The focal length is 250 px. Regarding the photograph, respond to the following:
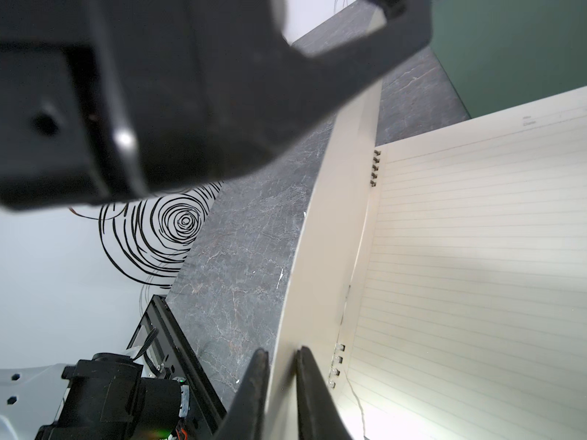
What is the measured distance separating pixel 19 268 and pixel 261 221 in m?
0.48

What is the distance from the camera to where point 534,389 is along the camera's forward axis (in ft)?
0.49

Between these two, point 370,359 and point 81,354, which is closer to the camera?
point 370,359

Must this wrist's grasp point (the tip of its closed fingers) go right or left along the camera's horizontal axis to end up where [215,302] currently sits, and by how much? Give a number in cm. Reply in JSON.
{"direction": "left", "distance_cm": 12.7}

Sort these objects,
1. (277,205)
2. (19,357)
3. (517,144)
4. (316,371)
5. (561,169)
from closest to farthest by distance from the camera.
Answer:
1. (316,371)
2. (561,169)
3. (517,144)
4. (277,205)
5. (19,357)

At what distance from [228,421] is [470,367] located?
0.18 metres

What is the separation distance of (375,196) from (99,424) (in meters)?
0.36

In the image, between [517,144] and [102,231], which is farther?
[102,231]

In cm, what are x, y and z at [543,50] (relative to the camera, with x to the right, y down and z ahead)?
(21.7, -13.8, 22.5)

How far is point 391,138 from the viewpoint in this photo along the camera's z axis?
298 millimetres

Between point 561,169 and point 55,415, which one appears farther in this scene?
point 55,415

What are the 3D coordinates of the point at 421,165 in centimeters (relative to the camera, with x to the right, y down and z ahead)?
(12.9, -5.2, 25.7)

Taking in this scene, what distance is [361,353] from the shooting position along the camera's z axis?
218 mm

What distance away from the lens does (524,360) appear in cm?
15.5

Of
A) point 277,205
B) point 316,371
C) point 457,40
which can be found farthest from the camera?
point 277,205

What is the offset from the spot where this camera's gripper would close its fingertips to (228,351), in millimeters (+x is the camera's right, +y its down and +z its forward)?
(-85, 117, 237)

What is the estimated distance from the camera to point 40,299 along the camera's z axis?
0.47 meters

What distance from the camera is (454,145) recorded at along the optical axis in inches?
9.58

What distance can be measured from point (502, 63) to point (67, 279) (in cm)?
76.0

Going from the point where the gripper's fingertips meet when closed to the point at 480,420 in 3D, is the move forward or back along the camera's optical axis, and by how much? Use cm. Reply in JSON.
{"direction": "forward", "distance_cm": 6.1}

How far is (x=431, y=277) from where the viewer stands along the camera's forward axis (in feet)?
0.68

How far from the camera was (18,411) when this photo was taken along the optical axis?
8.17 inches

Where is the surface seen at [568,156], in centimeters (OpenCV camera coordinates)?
(19.3, -4.2, 18.3)

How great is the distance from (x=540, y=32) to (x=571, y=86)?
0.07 m

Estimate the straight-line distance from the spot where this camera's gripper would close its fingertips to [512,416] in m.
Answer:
0.15

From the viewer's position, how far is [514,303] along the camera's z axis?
0.17 m

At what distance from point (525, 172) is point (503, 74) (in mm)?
105
